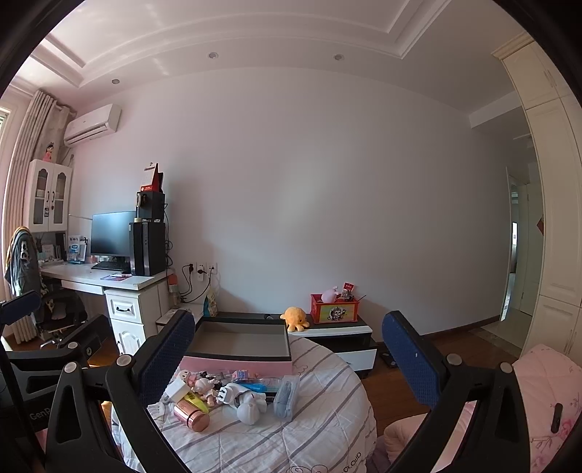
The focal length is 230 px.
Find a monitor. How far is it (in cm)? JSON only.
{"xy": [110, 229], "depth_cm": 141.7}
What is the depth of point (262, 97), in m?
1.597
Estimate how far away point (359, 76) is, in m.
1.627
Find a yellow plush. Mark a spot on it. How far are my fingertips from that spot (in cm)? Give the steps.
Where the fingertips would meet: pixel (288, 311), depth ≈ 12.9 cm
Yellow plush: pixel (295, 319), depth ≈ 142.4 cm
Ahead = object depth − fingertip depth = 142.4 − 12.9 = 129.5 cm
Right of the fingertips ≈ 6.0 cm
Down from the fingertips ≈ 42.2 cm
Distance = √(ahead² + right² + down²) = √(129.5² + 6.0² + 42.2²) = 136.3 cm
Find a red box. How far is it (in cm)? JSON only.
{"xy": [340, 311], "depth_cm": 153.0}
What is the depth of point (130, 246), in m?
1.270
